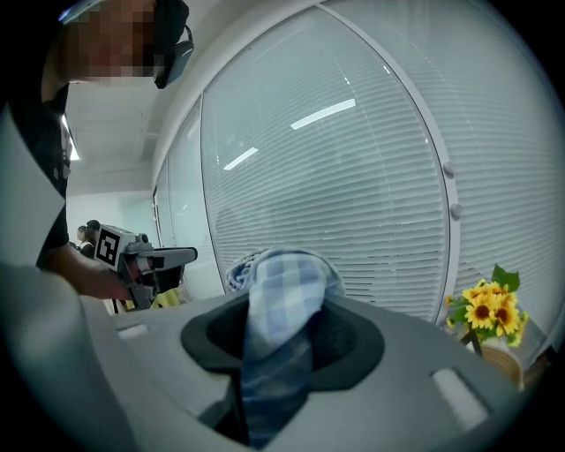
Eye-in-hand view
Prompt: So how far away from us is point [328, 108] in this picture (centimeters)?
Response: approximately 35.1 centimeters

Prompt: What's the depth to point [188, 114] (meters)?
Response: approximately 0.959 meters

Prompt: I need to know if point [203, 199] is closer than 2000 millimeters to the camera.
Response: yes

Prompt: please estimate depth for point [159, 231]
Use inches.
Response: approximately 77.6 inches

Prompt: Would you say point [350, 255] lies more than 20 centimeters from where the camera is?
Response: yes

